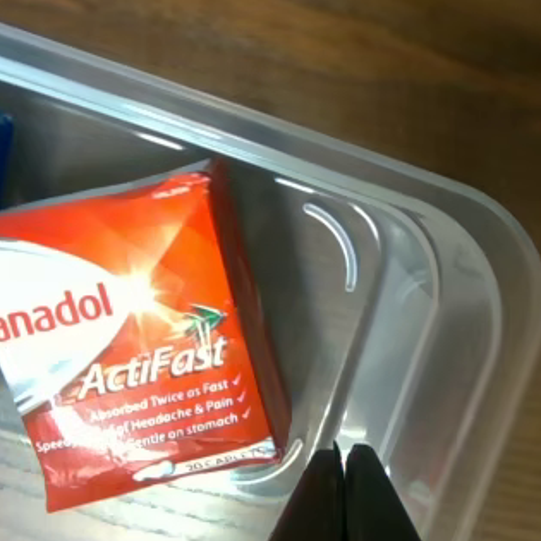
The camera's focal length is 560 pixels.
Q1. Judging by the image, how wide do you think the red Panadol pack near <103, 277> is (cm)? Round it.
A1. 7

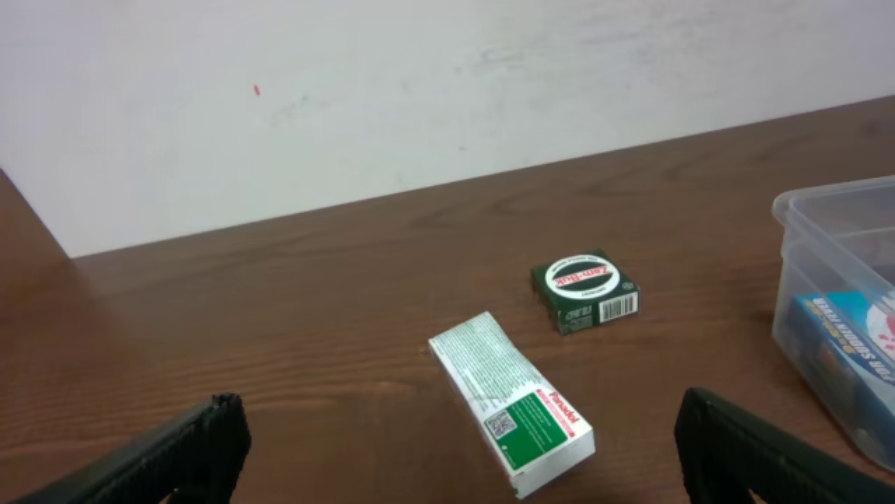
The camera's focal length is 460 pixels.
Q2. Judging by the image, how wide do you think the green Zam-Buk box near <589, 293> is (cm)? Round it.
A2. 6

